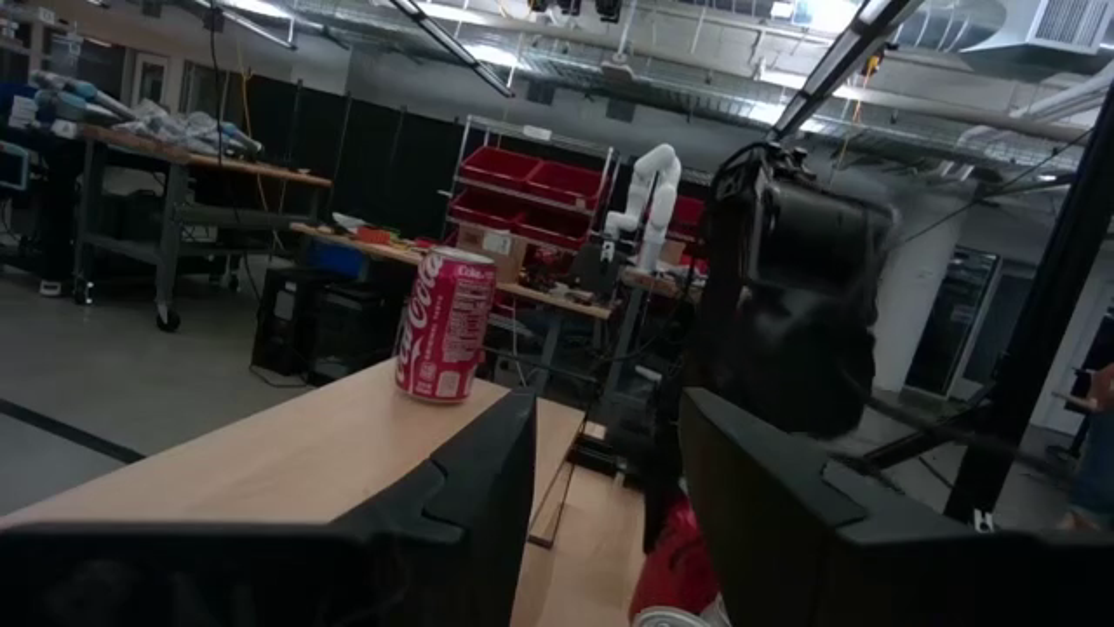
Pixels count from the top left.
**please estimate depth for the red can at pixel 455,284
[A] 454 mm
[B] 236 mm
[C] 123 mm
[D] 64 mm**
A

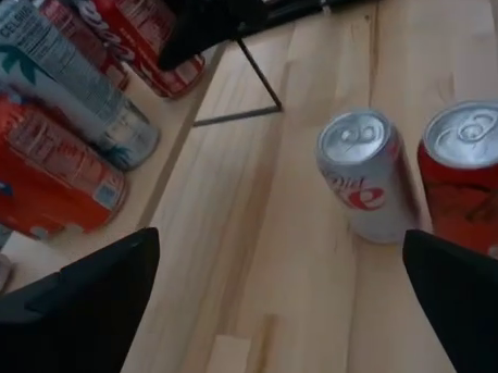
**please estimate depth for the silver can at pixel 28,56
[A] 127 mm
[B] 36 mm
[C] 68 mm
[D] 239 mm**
D

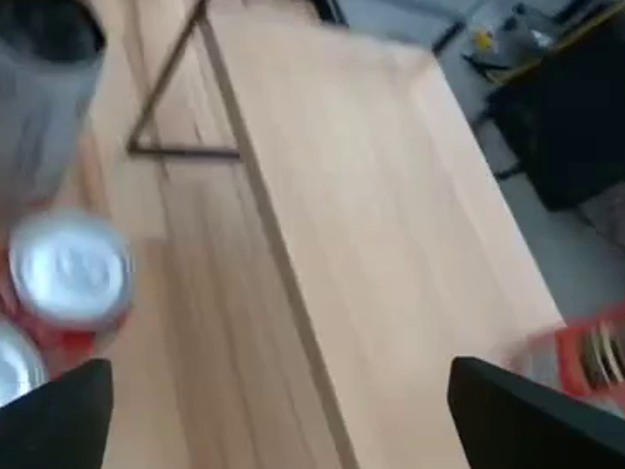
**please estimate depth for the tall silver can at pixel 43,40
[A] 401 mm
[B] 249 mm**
B

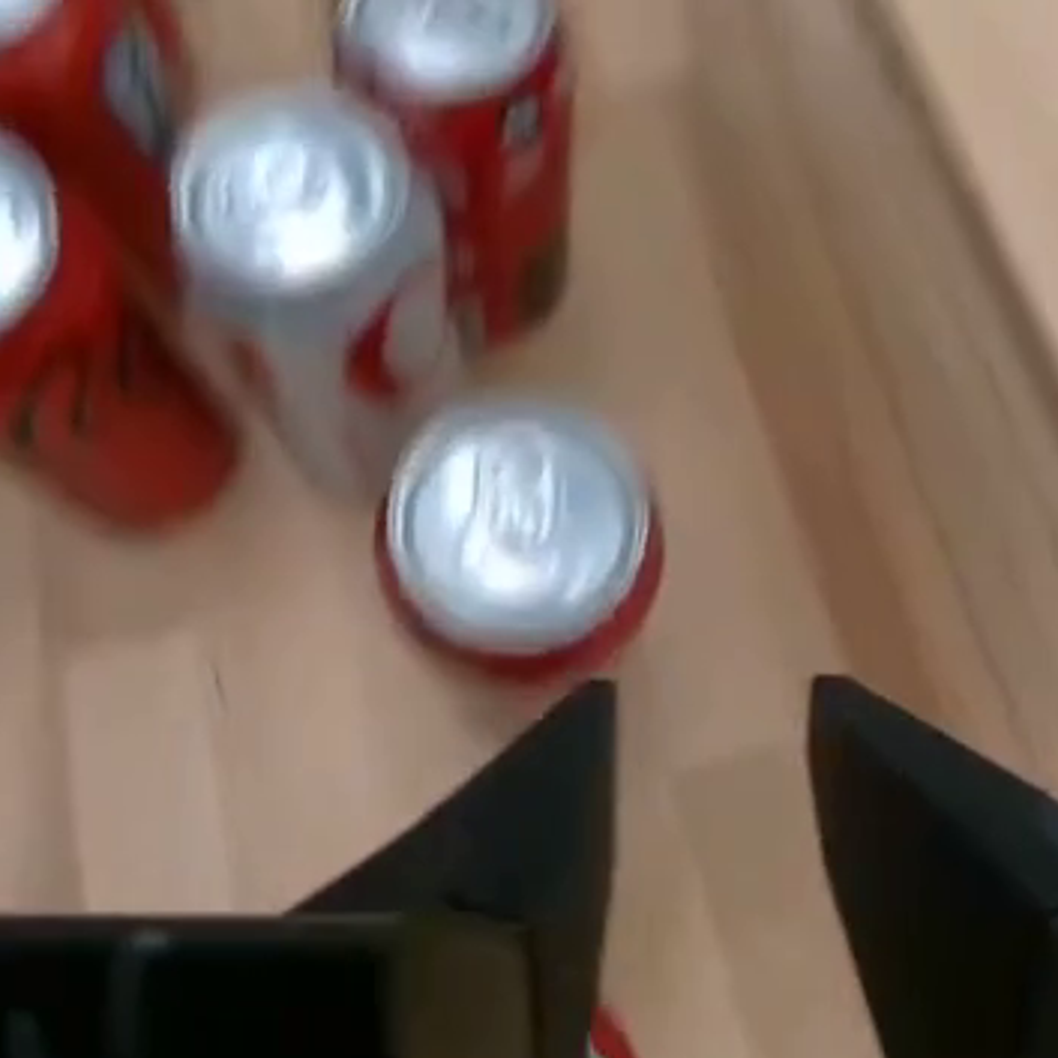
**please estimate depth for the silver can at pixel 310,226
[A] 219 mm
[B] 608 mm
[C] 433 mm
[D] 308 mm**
A

